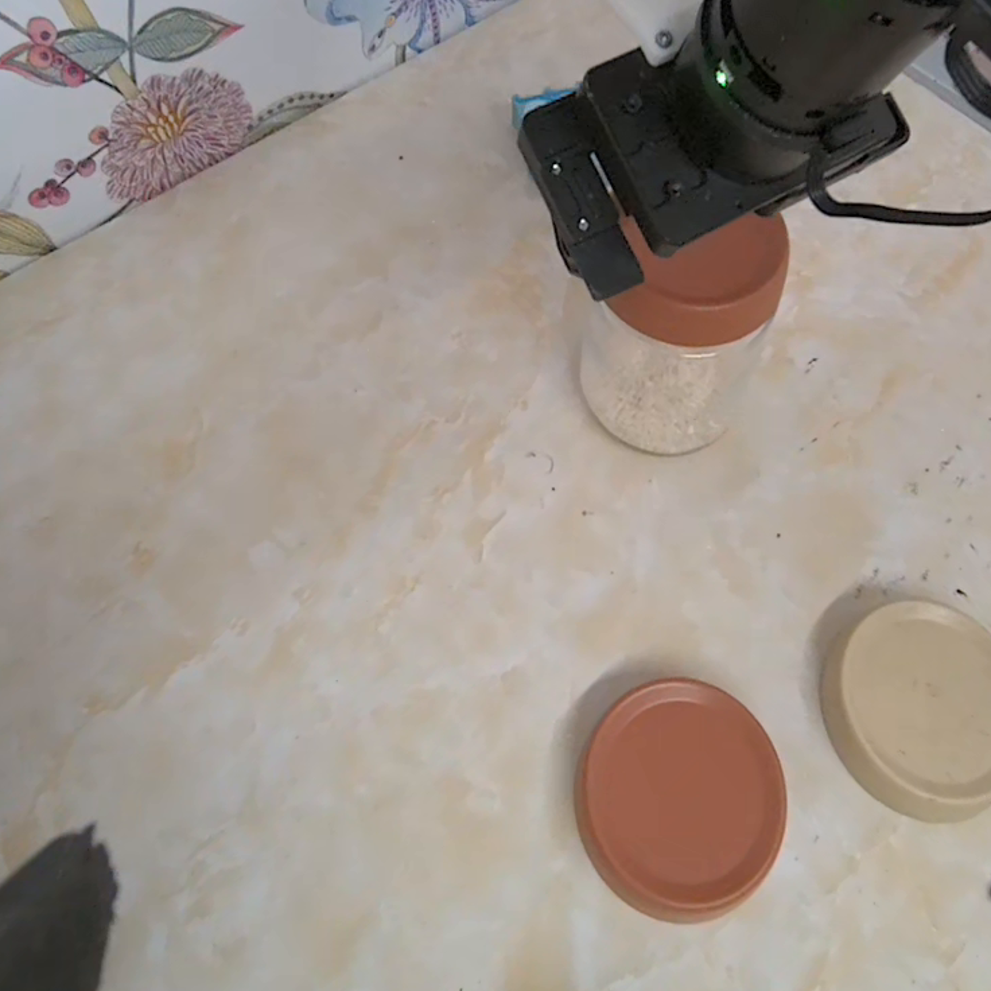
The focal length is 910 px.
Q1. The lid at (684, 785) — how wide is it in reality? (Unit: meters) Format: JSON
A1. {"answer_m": 0.080}

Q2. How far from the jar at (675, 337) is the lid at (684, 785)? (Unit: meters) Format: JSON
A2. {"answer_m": 0.166}

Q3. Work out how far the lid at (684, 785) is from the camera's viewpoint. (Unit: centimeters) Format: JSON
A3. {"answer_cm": 35.6}

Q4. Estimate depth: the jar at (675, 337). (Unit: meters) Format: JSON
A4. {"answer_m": 0.368}

